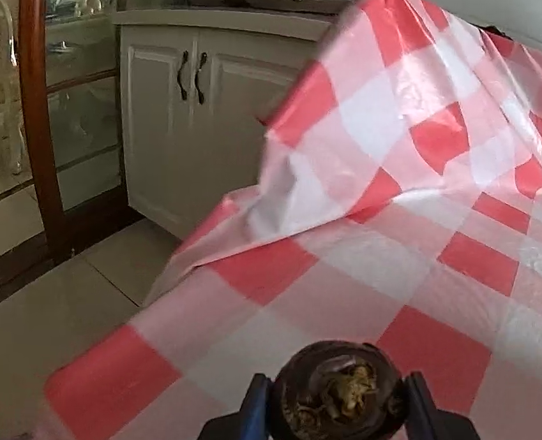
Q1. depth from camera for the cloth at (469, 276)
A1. Approximately 23.4 centimeters

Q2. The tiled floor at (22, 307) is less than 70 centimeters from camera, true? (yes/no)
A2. No

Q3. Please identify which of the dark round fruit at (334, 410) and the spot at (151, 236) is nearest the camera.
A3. The dark round fruit at (334, 410)

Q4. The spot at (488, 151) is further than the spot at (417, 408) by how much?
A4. Approximately 25.1 centimeters

